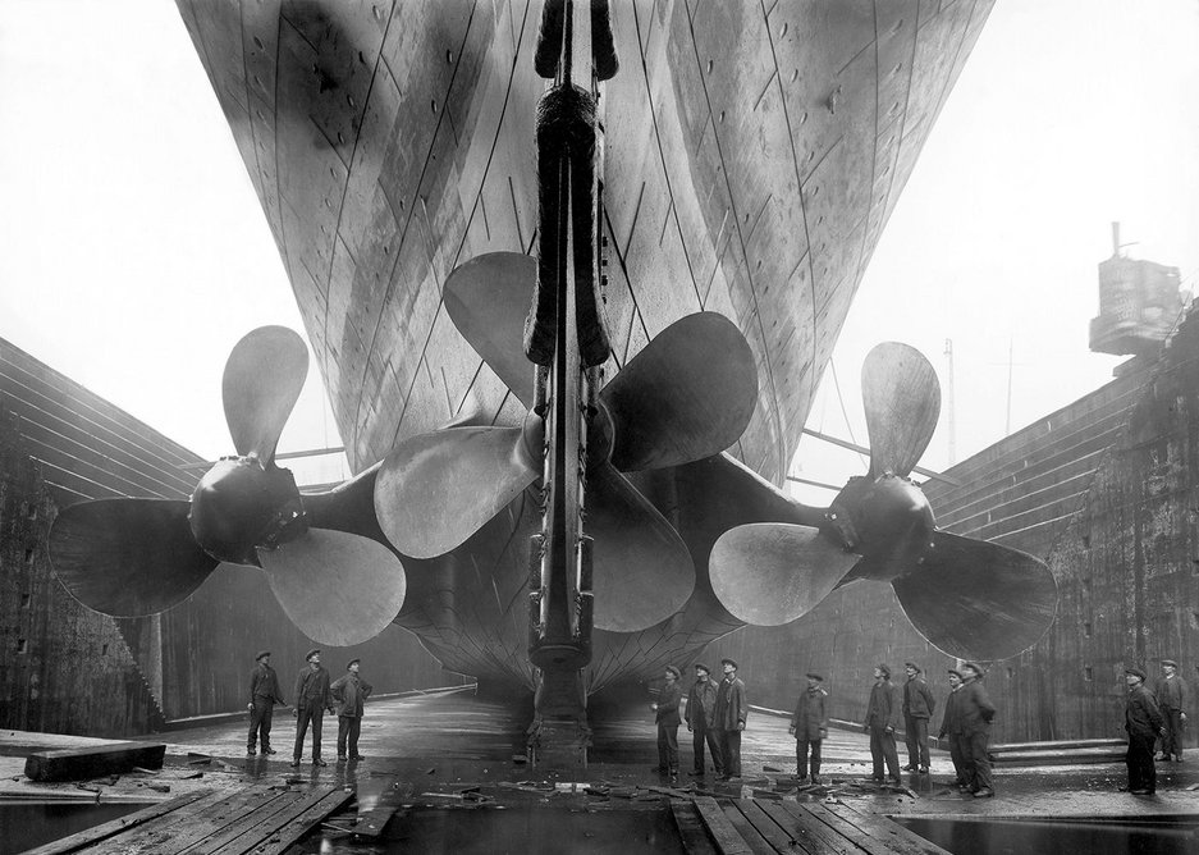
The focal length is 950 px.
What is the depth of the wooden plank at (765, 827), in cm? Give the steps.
Opposite edges: (744, 799), (793, 854)
Actual size ≈ 40.8 cm
Size in the image = sqrt((793 - 744)^2 + (854 - 799)^2) = 74 px
Distance from the camera = focal length * actual size / size in the image = 950 * 40.8 / 74 = 523.8 cm
